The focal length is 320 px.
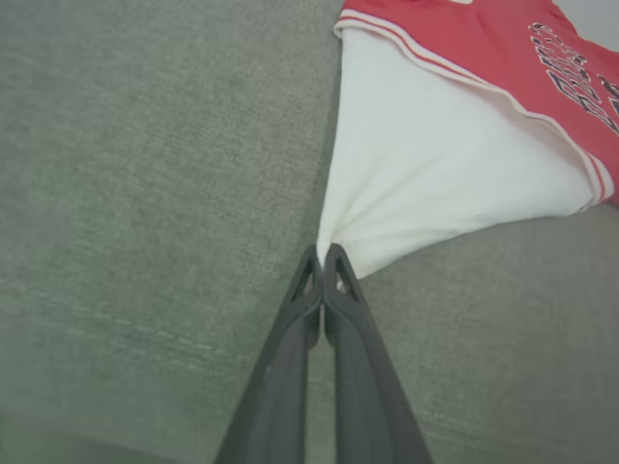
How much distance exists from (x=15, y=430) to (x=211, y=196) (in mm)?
88

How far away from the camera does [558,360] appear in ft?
0.43

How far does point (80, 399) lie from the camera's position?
88 millimetres

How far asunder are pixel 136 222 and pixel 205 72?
0.06 m

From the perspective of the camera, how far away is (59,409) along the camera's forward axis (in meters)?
0.09

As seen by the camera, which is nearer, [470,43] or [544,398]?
[544,398]

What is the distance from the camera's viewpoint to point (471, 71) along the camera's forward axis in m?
0.16

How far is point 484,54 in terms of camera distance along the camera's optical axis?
0.560ft

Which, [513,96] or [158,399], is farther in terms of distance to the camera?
[513,96]

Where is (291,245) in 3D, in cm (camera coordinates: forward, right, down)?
(11.2, -0.6, 0.5)

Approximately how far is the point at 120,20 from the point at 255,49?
52mm

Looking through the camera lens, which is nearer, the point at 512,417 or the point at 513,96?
the point at 512,417

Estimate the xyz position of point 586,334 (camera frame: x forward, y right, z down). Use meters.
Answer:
(0.136, 0.130, 0.048)

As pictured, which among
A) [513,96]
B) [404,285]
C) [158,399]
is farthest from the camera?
[513,96]

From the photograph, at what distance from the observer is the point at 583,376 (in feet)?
0.43

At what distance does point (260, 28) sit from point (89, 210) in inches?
4.15

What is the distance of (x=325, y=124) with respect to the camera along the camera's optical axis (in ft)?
0.43

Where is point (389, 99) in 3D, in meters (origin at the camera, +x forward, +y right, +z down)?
(0.147, 0.037, -0.062)

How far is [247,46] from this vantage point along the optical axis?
5.30 inches

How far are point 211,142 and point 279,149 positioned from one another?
0.081 feet

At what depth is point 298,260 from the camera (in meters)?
0.11

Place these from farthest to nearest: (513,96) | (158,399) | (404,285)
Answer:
(513,96) > (404,285) > (158,399)

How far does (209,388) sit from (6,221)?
3.17 inches
